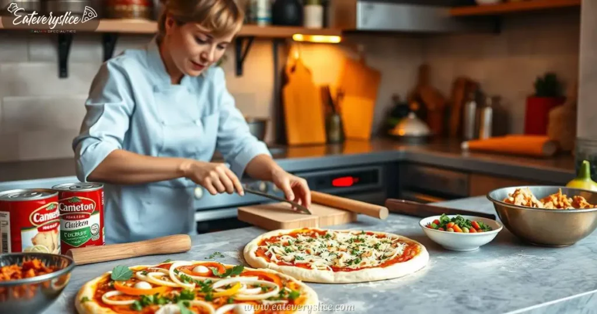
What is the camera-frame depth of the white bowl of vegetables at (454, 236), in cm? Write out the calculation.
Opposite edges: (419, 222), (502, 228)
True span parallel to the image plane ≈ 19.5 cm
Apparent span = sqrt((502 - 419)^2 + (228 - 222)^2) = 83 px
Focal length ≈ 650 px
Distance from the camera = focal length * true span / apparent span = 650 * 19.5 / 83 = 152.7 cm
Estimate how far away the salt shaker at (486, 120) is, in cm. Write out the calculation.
Opposite edges: (487, 96), (485, 139)
True span parallel to the image plane ≈ 22.8 cm
Apparent span = sqrt((487 - 485)^2 + (139 - 96)^2) = 43 px
Distance from the camera = focal length * true span / apparent span = 650 * 22.8 / 43 = 344.7 cm
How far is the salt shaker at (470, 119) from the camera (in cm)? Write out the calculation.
Opposite edges: (471, 92), (468, 140)
True span parallel to the image plane ≈ 26.8 cm
Apparent span = sqrt((471 - 468)^2 + (140 - 92)^2) = 48 px
Distance from the camera = focal length * true span / apparent span = 650 * 26.8 / 48 = 362.9 cm
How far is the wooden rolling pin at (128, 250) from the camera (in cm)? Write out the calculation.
Opposite edges: (69, 256), (191, 241)
True span parallel to the image plane ≈ 27.9 cm
Apparent span = sqrt((191 - 69)^2 + (256 - 241)^2) = 123 px
Distance from the camera = focal length * true span / apparent span = 650 * 27.9 / 123 = 147.4 cm
